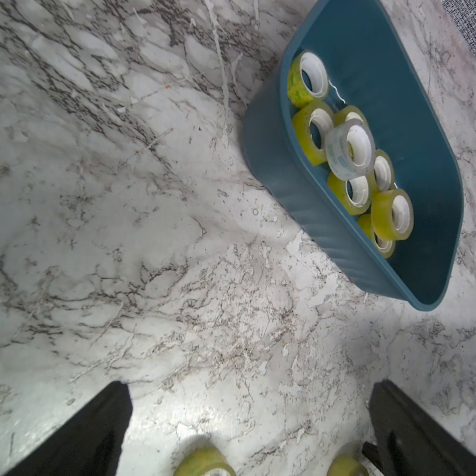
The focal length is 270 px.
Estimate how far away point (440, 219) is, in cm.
28.2
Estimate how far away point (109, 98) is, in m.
0.16
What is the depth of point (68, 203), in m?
0.14
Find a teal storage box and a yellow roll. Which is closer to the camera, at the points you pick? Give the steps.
Teal storage box: at (347, 32), depth ≈ 22.0 cm
Yellow roll: at (392, 212), depth ≈ 26.5 cm
Compare the depths: 22.0 < 26.5
Answer: teal storage box
